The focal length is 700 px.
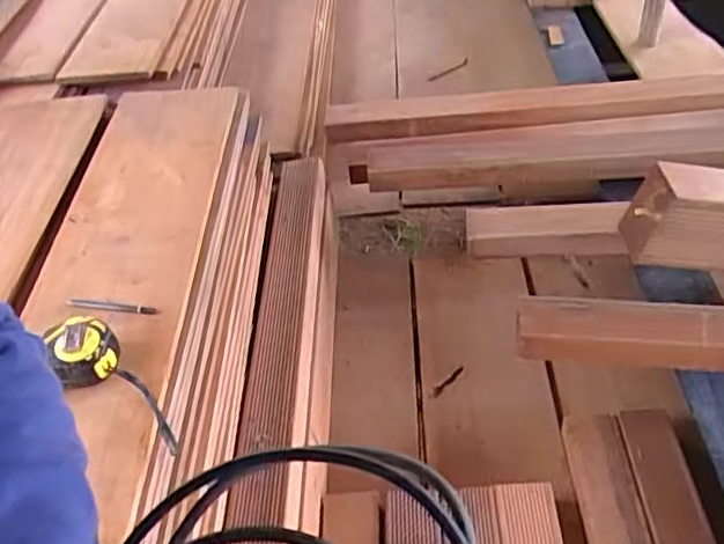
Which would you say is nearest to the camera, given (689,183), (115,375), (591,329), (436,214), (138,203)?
(689,183)

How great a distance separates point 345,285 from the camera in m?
1.22

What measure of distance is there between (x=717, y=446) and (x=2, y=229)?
95.3 centimetres

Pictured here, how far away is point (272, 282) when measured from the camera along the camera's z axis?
1103mm

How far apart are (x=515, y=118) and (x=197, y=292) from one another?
716 mm

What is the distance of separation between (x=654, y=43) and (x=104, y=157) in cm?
116.0

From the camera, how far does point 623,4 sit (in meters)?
1.68

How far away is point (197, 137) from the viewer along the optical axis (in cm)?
106.6

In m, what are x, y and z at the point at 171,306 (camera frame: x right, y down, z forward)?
(-0.214, 0.038, 0.781)

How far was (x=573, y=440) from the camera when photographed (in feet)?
3.03

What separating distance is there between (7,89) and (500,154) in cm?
96.1

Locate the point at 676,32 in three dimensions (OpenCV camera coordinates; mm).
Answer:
(639, -486, 1417)

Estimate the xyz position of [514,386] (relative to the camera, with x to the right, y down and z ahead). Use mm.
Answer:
(236, 177, 1081)

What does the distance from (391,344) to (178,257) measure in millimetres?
421

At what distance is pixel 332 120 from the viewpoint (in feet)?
4.65

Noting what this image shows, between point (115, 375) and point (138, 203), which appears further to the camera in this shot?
point (138, 203)

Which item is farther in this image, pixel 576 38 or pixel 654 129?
pixel 576 38

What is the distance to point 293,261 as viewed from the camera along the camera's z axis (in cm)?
114.4

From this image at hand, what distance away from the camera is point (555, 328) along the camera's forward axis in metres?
0.81

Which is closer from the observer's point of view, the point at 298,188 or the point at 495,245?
the point at 495,245

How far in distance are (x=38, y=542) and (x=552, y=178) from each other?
99.4 cm

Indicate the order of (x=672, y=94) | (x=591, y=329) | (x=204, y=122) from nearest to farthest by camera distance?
1. (x=591, y=329)
2. (x=204, y=122)
3. (x=672, y=94)

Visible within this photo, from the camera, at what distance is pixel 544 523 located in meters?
0.86
